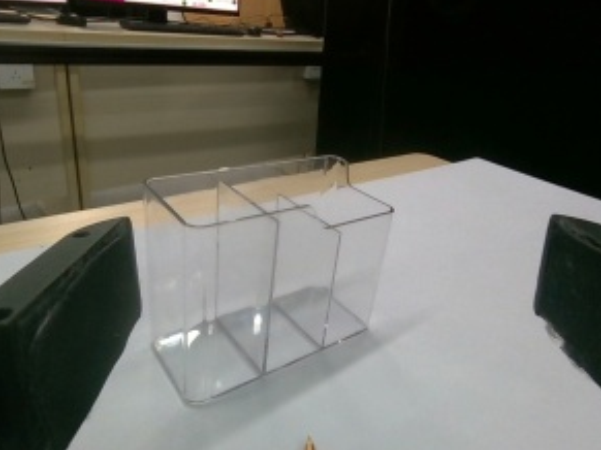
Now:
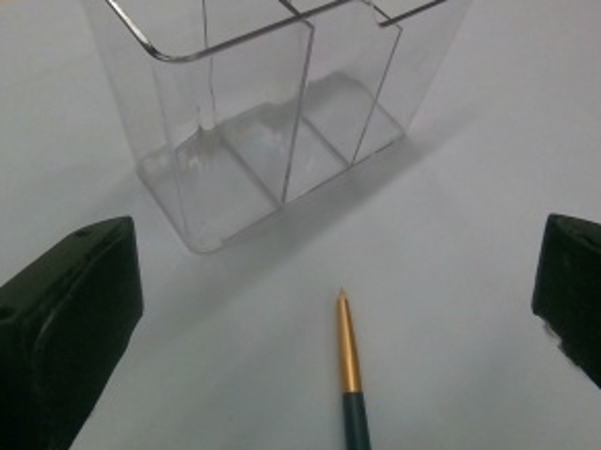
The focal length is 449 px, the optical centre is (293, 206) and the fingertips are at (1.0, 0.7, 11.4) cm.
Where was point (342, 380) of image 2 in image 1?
out of view
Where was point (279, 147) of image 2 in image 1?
[261, 328]
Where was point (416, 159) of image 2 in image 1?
[378, 346]
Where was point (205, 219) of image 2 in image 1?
[200, 380]
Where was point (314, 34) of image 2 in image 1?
[279, 227]
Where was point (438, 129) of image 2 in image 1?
[394, 326]
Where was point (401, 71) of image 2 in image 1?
[348, 270]
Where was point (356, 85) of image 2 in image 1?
[320, 291]
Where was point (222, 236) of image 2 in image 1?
[211, 393]
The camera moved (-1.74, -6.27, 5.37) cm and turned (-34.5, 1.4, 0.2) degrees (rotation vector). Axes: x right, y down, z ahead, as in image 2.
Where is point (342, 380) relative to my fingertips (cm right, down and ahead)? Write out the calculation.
Match in image 1: out of view, so can't triangulate
Depth by eye ≈ 16.5 cm
Right of the camera = (x - centre x) · depth / focal length = (342 - 293) · 16.5 / 449 = 1.8 cm
Down from the camera = (y - centre y) · depth / focal length = (380 - 206) · 16.5 / 449 = 6.4 cm
Offset = (right, down, depth) - fingertips = (1.8, 6.4, 16.5) - (1.0, 0.7, 11.4) = (0.8, 5.7, 5.1) cm
Between the fingers? no
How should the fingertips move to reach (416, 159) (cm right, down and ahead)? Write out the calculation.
Match in image 1: (378, 346)
Lens distortion: small
Corrected for the turn = (378, 346) rotated by (34.5, -1.4, -0.2) degrees = (366, 67)
Parallax in y = 67 - 159 = -92 px
Pixels from centre = 67 - 206 = -139 px
Depth = (focal length · move down - pixels from centre · move ahead) / parallax = (449 · (-6.27) - (-139) · 5.37) / (-92) = (-2815.23 - (-746.43)) / (-92) = -2068.8 / (-92) = 22.5 cm
Right of the camera = (x - centre x) · depth / focal length = (416 - 293) · 22.5 / 449 = 6.2 cm
Down from the camera = (y - centre y) · depth / focal length = (159 - 206) · 22.5 / 449 = -2.4 cm
Offset = (right, down, depth) - fingertips = (6.2, -2.4, 22.5) - (1.0, 0.7, 11.4) = (5.2, -3.1, 11.1) cm
Between the fingers? no
